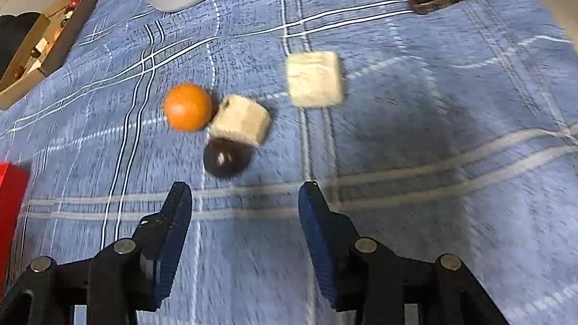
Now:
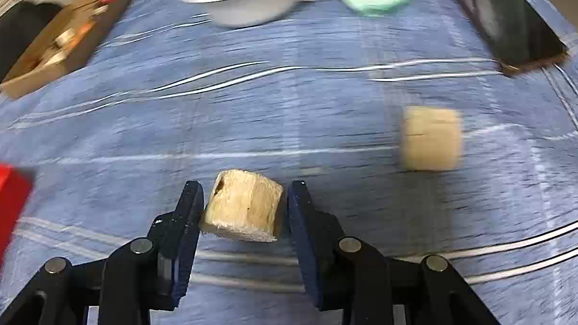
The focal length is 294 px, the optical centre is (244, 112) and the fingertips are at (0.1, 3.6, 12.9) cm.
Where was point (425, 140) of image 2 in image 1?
[301, 81]
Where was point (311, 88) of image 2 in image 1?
[227, 52]
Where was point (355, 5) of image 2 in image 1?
out of view
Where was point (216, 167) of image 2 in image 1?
[158, 129]
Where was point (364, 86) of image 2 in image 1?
[268, 44]
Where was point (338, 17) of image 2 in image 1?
out of view
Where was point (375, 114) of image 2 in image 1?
[276, 67]
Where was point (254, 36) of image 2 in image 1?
[189, 16]
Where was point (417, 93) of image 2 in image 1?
[318, 42]
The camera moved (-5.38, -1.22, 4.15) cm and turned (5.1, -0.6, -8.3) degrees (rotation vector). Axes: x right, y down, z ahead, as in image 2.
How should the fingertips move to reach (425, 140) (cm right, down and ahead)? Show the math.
Match in image 1: (301, 81)
Lens distortion: too large to triangulate
Depth ≈ 12.5 cm
Right of the camera ≈ 8.9 cm
Down from the camera ≈ 1.4 cm
Offset = (right, down, depth) − fingertips = (8.9, 1.4, 12.5) − (0.1, 3.6, 12.9) = (8.8, -2.2, -0.4) cm
Would the fingertips close on that exact spot? no
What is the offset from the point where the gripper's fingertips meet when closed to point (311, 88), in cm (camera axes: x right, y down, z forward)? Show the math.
Match in image 1: (227, 52)
Lens distortion: small
Corrected for the turn = (227, 52) rotated by (-5.1, 0.6, 8.3) degrees = (237, 77)
Parallax in x = 237 − 311 = -74 px
Pixels from centre = 237 − 244 = -7 px
Depth = (focal length × move right − pixels from centre × move ahead) / parallax = (294 × (-5.38) − (-7) × 4.15) / (-74) = (-1581.72 − (-29.05)) / (-74) = -1552.67 / (-74) = 21.0 cm
Right of the camera = (x − centre x) × depth / focal length = (311 − 244) × 21.0 / 294 = 4.8 cm
Down from the camera = (y − centre y) × depth / focal length = (88 − 112) × 21.0 / 294 = -1.7 cm
Offset = (right, down, depth) − fingertips = (4.8, -1.7, 21.0) − (0.1, 3.6, 12.9) = (4.7, -5.3, 8.1) cm
Would the fingertips close on that exact spot? no
